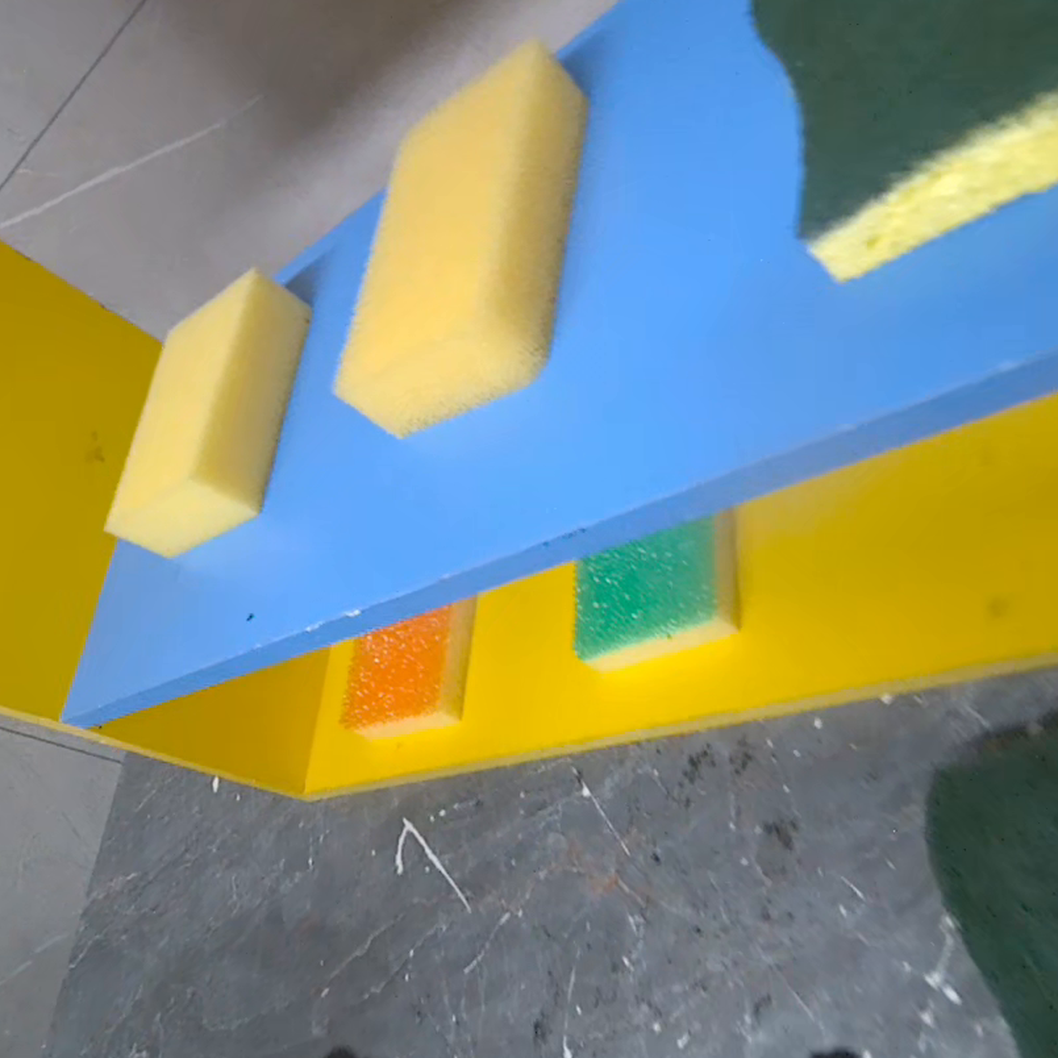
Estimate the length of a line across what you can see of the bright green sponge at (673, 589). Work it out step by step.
Physical span ~ 7.0 cm
Endpoints: (576, 619), (733, 571)
Apparent span = sqrt((733 - 576)**2 + (619 - 571)**2) = 164 px
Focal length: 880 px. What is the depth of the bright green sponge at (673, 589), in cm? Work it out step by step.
Depth = focal length * physical span / apparent span = 880 * 7.0 / 164 = 37.6 cm
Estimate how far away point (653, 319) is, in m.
0.235
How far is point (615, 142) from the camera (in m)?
0.278
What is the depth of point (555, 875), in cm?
37.3
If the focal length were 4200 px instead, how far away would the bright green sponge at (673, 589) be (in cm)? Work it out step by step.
Depth = focal length * physical span / apparent span = 4200 * 7.0 / 164 = 179.3 cm
